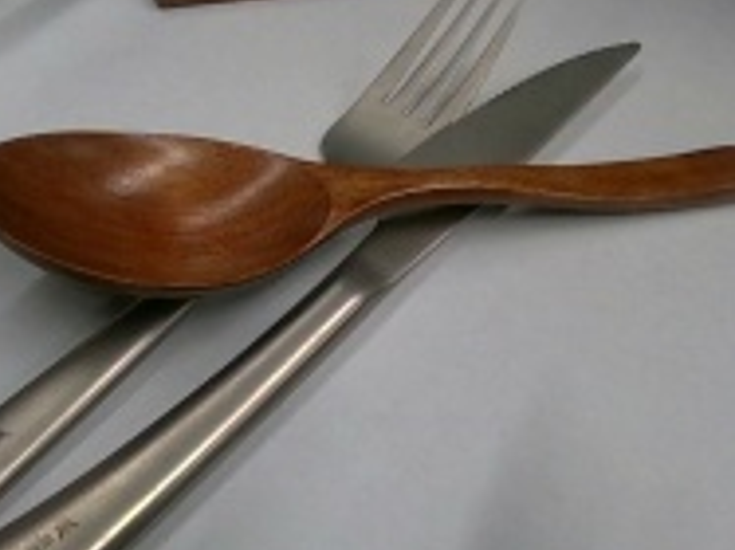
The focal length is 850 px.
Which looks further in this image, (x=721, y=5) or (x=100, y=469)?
(x=721, y=5)

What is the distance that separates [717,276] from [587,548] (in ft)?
0.260

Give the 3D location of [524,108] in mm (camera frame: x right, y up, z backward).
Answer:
(37, 40, -211)

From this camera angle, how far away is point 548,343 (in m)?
0.171

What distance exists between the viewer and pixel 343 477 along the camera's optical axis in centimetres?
14.3

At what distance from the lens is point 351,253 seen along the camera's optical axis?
0.573 feet

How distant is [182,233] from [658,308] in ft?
0.331

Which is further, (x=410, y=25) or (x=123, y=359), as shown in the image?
(x=410, y=25)

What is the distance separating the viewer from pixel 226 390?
0.481ft

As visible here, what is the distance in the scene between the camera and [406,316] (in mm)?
170

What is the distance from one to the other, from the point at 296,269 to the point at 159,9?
97 mm

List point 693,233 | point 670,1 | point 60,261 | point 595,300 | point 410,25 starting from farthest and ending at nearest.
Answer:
point 670,1
point 410,25
point 693,233
point 595,300
point 60,261

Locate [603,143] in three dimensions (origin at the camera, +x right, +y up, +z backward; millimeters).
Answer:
(59, 33, -219)

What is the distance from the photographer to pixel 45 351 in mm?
149

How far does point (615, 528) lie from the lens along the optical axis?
146 mm

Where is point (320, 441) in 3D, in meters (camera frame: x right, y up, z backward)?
(-0.008, -0.029, -0.147)

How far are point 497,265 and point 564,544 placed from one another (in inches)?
2.48

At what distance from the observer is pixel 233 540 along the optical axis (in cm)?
13.2

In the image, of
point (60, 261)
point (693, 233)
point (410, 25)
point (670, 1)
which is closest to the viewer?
point (60, 261)

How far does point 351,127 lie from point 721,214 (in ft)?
0.296

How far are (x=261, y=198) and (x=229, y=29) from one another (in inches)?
3.31

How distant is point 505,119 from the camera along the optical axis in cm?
20.6
